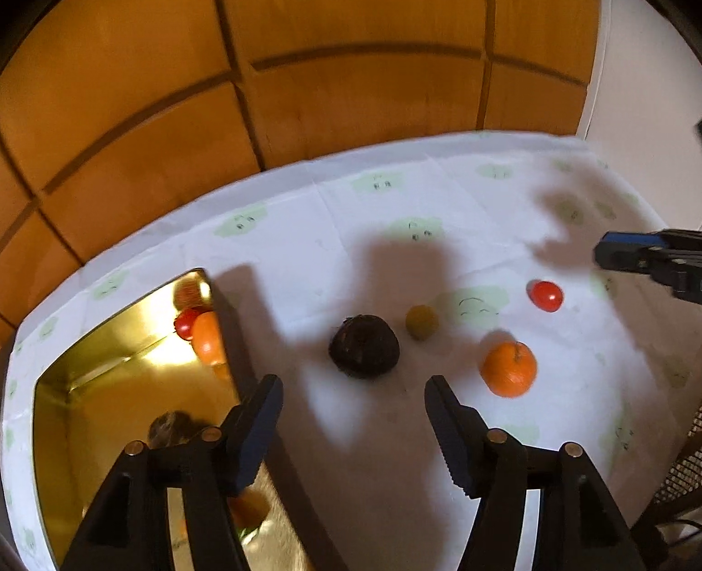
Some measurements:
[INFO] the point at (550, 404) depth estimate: 0.159 meters
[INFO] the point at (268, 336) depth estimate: 0.211 meters
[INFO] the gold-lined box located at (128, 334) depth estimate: 0.188 meters
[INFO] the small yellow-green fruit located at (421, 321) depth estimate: 0.195 meters
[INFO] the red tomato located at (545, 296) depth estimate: 0.199 meters
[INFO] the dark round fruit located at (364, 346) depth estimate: 0.178 meters
